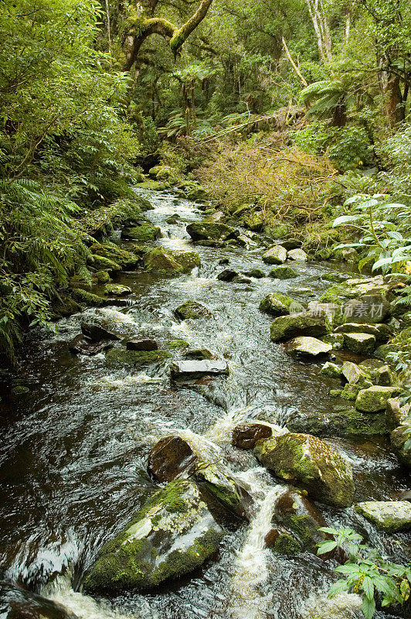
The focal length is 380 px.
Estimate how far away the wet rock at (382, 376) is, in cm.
454.7
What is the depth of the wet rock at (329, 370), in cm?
514.5
